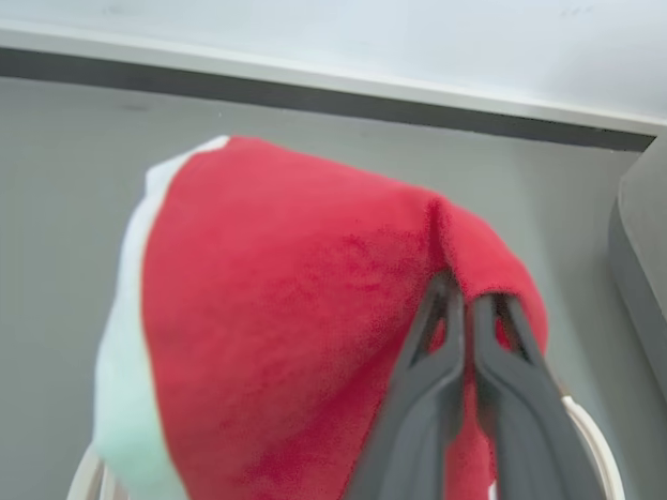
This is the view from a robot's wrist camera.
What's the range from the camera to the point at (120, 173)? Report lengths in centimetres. Close to 58.2 centimetres.
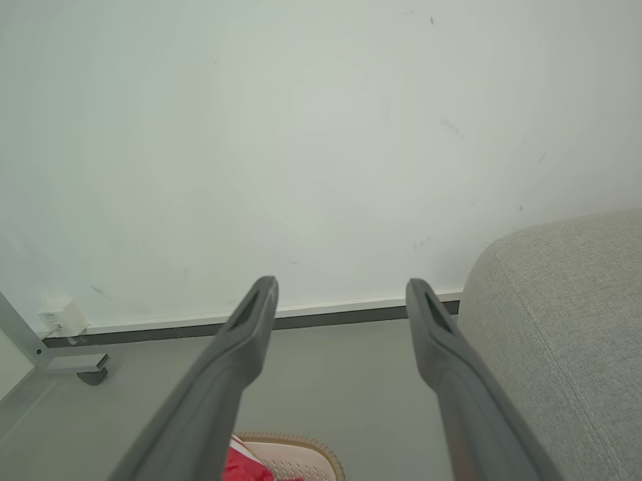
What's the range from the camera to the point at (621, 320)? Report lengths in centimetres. Close to 22.8 centimetres.
